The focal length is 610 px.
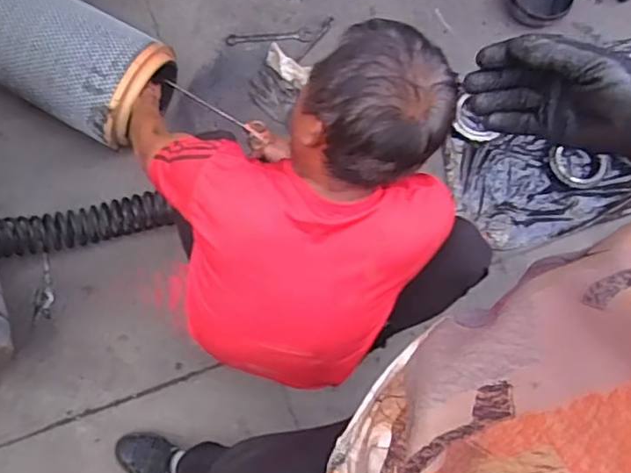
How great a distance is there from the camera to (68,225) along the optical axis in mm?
1352

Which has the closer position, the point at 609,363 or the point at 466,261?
the point at 609,363

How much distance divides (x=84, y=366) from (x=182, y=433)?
0.908 ft

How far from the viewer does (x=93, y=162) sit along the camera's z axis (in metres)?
1.537

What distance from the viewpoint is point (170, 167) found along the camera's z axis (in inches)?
36.97

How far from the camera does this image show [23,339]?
1.373 m

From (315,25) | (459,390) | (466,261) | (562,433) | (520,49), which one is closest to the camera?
(562,433)

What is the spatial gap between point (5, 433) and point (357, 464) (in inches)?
44.13

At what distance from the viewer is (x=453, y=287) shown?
43.36 inches

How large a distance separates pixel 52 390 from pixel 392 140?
40.76 inches

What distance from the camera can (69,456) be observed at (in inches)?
52.55

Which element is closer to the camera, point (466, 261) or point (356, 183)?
point (356, 183)

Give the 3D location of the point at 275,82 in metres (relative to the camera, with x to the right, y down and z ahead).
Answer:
(-0.106, -0.397, 1.536)

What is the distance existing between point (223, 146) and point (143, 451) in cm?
74.6

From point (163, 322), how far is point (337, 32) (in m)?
0.875

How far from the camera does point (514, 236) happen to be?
1.533 metres

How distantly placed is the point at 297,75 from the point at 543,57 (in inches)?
42.21

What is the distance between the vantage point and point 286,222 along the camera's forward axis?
0.866 meters

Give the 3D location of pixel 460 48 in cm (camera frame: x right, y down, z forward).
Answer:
(37.2, -49.7, 162.6)

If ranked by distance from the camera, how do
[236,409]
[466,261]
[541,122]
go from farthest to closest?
1. [236,409]
2. [466,261]
3. [541,122]

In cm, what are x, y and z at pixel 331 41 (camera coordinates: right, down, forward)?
(3.9, -52.1, 160.1)

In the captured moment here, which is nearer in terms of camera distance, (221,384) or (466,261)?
(466,261)

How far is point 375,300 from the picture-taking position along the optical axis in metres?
0.949
